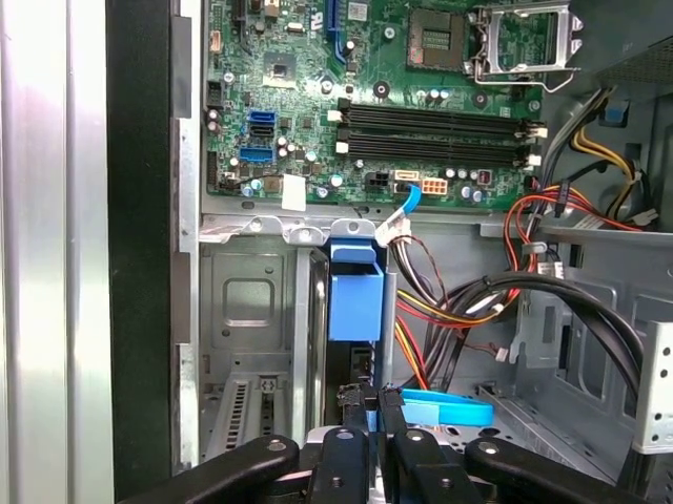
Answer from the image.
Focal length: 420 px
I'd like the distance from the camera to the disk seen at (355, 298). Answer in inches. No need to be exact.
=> 6 inches
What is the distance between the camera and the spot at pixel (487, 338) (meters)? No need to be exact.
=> 0.35 meters
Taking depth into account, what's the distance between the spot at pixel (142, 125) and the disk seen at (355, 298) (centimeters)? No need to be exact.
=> 10 centimeters
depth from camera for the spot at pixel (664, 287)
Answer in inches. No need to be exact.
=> 8 inches
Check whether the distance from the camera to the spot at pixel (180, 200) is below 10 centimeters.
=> no
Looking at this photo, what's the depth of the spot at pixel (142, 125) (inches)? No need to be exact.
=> 5 inches
